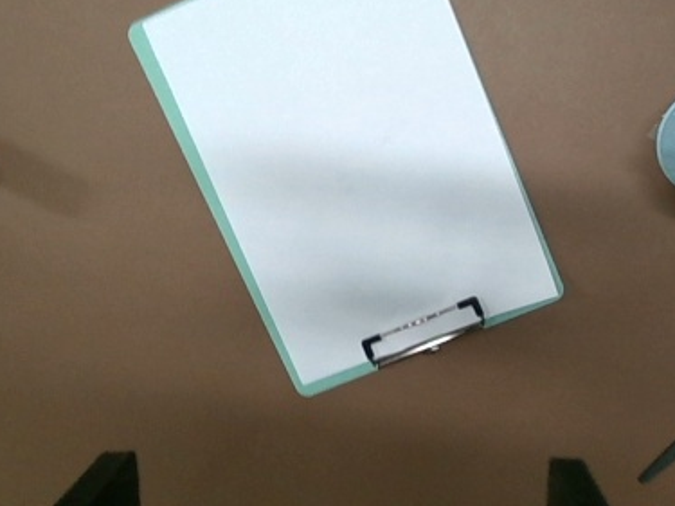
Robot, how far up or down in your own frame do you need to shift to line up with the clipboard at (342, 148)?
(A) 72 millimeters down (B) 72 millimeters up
B
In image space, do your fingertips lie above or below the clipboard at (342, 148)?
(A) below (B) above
A
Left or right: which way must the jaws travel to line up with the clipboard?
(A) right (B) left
B
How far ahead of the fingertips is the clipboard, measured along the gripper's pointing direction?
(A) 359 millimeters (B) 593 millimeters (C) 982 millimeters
A
